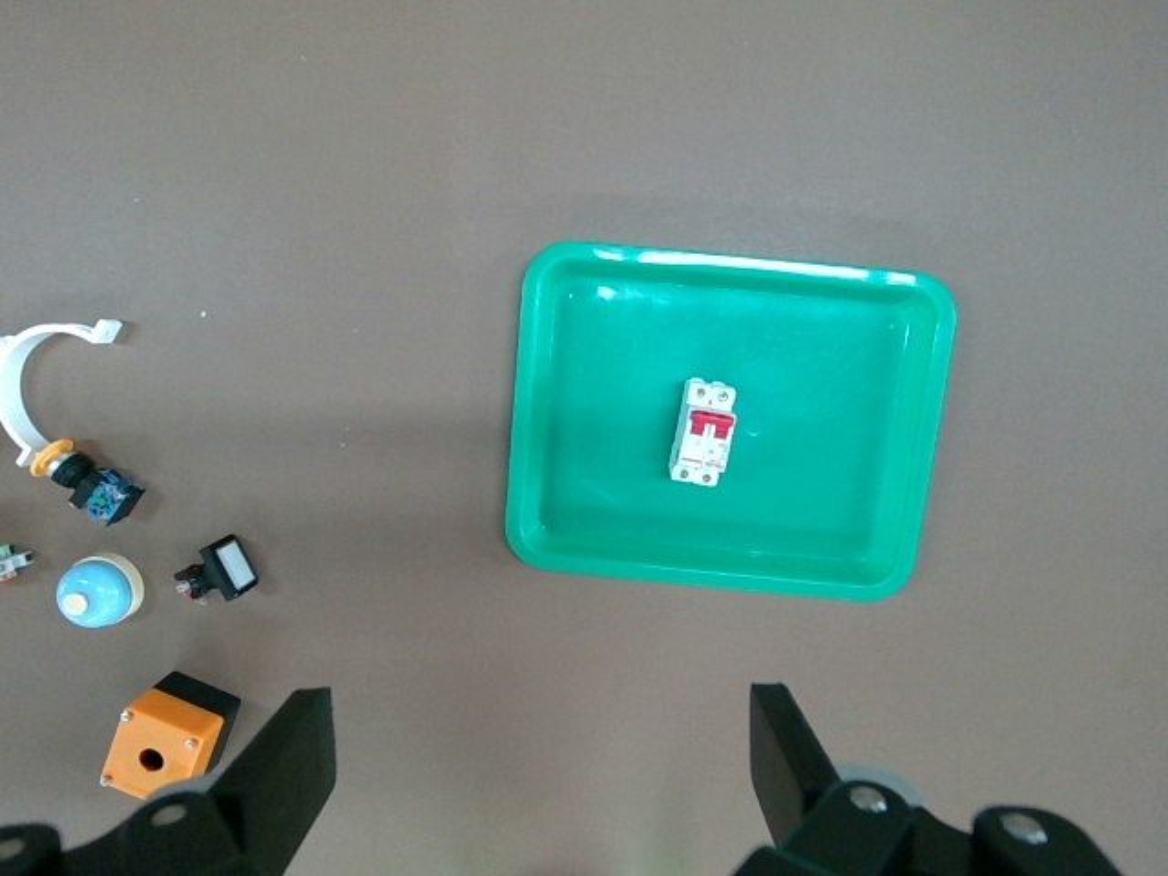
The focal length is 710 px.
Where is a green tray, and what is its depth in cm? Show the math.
Location: (833, 354)
Opposite edges: (516, 402), (935, 441)
Size in pixels = √((935 - 516)² + (441 - 402)²) = 421 px
Actual size ≈ 33.2 cm
Depth = focal length × actual size / size in pixels = 710 × 33.2 / 421 = 56.0 cm
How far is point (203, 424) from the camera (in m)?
0.603
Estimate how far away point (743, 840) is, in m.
0.642
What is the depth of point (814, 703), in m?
0.616
